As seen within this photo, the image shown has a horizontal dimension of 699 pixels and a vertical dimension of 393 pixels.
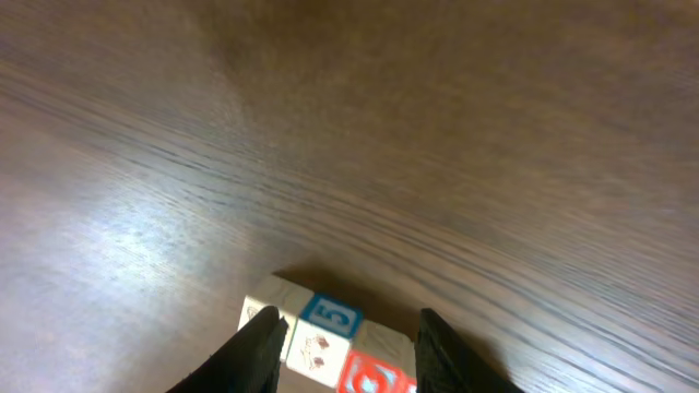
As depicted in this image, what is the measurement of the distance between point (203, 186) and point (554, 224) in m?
0.196

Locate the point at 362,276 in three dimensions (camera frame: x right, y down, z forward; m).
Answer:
(0.009, 0.046, 0.203)

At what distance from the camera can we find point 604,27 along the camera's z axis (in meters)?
0.152

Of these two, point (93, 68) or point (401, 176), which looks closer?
point (401, 176)

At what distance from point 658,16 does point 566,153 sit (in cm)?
6.4

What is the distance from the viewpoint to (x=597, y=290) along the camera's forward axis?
0.173 metres

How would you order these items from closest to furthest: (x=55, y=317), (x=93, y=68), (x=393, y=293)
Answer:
(x=393, y=293) → (x=93, y=68) → (x=55, y=317)

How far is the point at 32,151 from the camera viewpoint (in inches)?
9.74

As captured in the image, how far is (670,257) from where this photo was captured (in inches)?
6.40

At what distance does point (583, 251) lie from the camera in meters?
0.171

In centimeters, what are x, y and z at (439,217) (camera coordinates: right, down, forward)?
(4.9, 1.2, 18.5)

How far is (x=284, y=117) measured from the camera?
19.6 cm

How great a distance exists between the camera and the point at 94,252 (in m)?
0.251

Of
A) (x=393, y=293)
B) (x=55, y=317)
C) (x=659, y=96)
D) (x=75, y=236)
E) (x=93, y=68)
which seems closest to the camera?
(x=659, y=96)

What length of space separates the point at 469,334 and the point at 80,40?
0.960 feet

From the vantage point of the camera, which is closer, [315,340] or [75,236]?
[315,340]

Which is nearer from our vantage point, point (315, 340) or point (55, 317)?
point (315, 340)

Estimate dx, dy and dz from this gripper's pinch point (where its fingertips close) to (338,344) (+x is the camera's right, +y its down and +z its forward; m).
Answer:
(-0.004, 0.042, 0.087)

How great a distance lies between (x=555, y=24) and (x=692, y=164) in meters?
0.086

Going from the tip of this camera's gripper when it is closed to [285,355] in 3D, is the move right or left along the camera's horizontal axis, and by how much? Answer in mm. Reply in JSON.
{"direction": "left", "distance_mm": 33}

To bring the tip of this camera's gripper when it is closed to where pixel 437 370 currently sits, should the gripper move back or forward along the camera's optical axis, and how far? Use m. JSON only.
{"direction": "back", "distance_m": 0.022}

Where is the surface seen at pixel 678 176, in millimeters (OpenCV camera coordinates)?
(147, -9, 156)

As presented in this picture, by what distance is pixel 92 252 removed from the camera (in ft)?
0.826

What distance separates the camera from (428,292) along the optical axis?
0.195 m

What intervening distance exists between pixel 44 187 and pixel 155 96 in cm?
12.0

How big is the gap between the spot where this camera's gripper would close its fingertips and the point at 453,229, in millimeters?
108

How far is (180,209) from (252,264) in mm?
59
